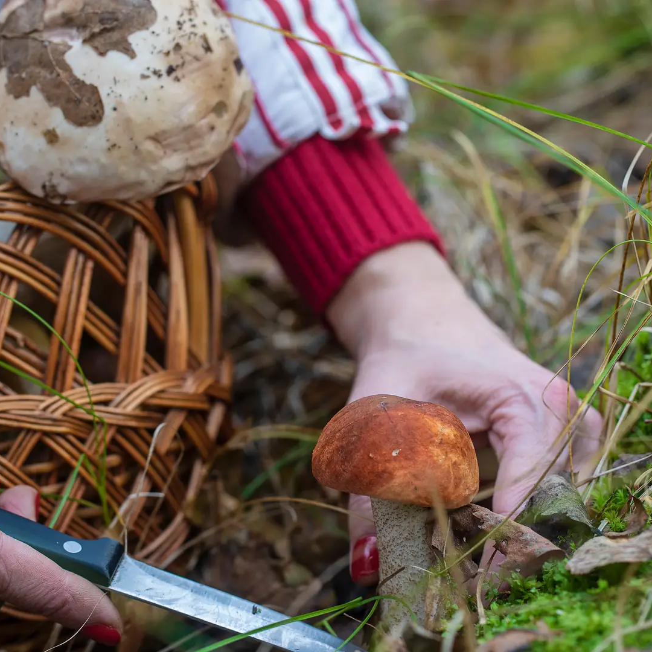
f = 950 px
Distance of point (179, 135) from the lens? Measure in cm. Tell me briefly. The distance from the camera to point (179, 135) is 36.4 cm.
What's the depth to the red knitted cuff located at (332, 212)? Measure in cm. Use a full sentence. From the look of it, the red knitted cuff located at (332, 212) is 47.6 cm from the camera.
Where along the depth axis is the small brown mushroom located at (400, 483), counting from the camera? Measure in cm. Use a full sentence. From the lens, the small brown mushroom located at (400, 483) is about 29.5 cm away.
